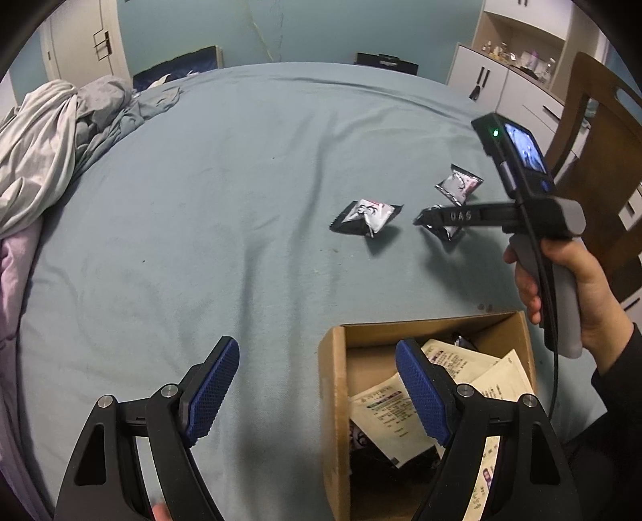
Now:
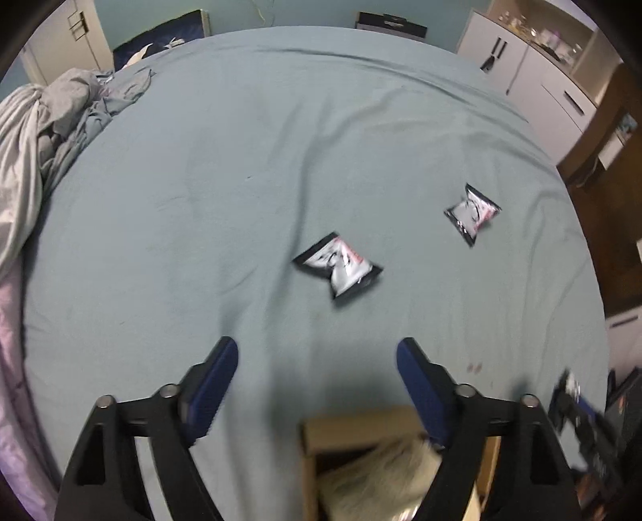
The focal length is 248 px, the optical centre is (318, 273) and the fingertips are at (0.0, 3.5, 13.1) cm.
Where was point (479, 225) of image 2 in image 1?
[465, 192]
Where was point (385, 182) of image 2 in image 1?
[383, 166]
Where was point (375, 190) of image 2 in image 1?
[375, 171]
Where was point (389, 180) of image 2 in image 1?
[386, 164]
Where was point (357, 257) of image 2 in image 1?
[378, 204]
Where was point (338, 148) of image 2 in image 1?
[343, 144]
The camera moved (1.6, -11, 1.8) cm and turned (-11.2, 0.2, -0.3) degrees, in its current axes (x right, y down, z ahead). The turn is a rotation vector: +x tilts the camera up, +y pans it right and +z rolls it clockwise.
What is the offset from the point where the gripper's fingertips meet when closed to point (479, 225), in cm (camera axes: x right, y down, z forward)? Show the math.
In image 1: (465, 192)
Lens distortion: too large to triangulate
Depth by eye: about 25.0 cm
Right of the camera: about 19.5 cm
Down from the camera: about -5.7 cm
From the fingertips = (right, down, depth) - fingertips = (19.5, -5.7, 25.0) - (0.0, 3.5, 13.1) = (19.5, -9.2, 11.9) cm
Is that point where the fingertips would close? no
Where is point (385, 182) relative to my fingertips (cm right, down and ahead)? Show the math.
In image 1: (383, 166)
Lens distortion: too large to triangulate
Depth by eye: about 28.1 cm
Right of the camera: about 8.2 cm
Down from the camera: about -11.1 cm
From the fingertips = (right, down, depth) - fingertips = (8.2, -11.1, 28.1) - (0.0, 3.5, 13.1) = (8.2, -14.6, 15.0) cm
Is that point where the fingertips would close? no
